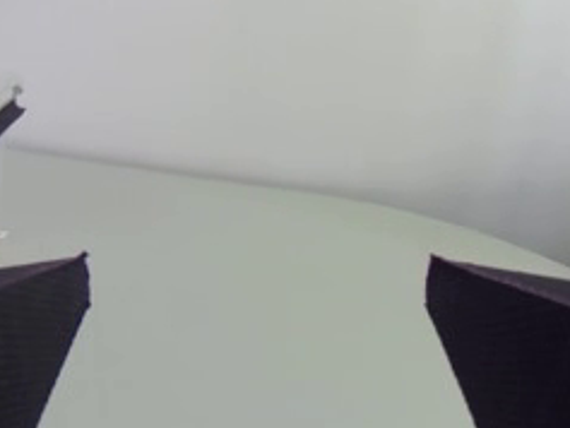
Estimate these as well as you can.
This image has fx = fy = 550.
Operator: Find the depth of pixel (323, 390).
Robot: 42.3 cm.
Operator: Is pixel (544, 97) located more distant from the camera compared to pixel (333, 328)? Write 1 for yes and 0 for no.
Robot: 1
Operator: pixel (87, 207) further than 34 cm from cam
Write 1 for yes and 0 for no.
Robot: 1
Operator: How far would I have to move to get from pixel (87, 207) to pixel (532, 92) in a straight line?
Robot: 68.6 cm.
Operator: I want to know how far pixel (270, 248) is from the camera.
Robot: 63.0 cm.
Operator: In this picture, how far from the camera is pixel (532, 92)?
Robot: 80.4 cm.
Operator: depth of pixel (465, 183)
Robot: 86.0 cm.
Operator: Estimate the distance that separates pixel (465, 183) and pixel (270, 248).
Robot: 39.5 cm.
